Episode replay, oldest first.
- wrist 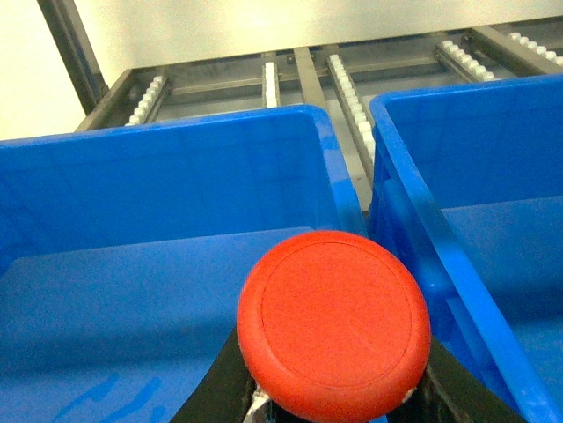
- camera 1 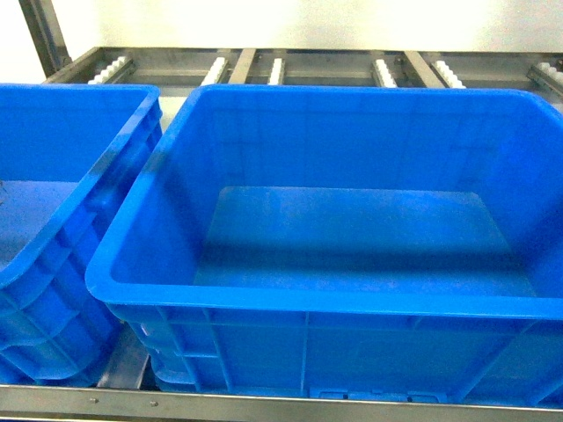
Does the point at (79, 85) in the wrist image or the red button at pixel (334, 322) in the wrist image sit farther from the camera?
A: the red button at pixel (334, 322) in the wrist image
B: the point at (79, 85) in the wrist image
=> B
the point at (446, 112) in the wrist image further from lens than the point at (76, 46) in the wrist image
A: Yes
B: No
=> B
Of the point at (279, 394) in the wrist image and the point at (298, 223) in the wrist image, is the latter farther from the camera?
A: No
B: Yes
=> B
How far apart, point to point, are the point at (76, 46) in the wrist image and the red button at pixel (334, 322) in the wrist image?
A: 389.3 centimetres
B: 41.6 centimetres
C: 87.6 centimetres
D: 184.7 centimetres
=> C
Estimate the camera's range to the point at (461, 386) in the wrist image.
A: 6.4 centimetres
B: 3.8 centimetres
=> A
